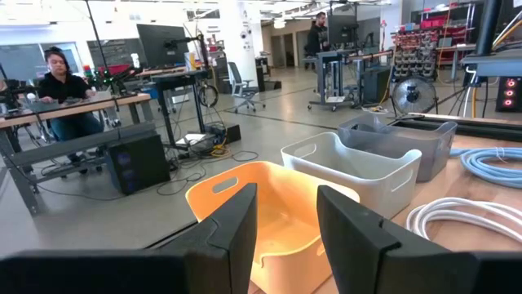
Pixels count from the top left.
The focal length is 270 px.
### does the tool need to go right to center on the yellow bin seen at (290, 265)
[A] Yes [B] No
[A]

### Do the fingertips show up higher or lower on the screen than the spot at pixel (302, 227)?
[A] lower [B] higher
[B]

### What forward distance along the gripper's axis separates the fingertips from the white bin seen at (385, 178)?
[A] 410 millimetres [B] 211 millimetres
[B]

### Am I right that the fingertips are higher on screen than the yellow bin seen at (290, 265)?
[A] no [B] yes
[B]

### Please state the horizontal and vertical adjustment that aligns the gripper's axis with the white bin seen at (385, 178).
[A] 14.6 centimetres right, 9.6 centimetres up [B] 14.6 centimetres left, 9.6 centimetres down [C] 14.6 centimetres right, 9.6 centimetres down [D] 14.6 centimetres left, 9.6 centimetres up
[C]

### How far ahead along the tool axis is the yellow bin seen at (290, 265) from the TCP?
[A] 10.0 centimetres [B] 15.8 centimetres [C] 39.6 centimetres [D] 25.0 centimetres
[A]

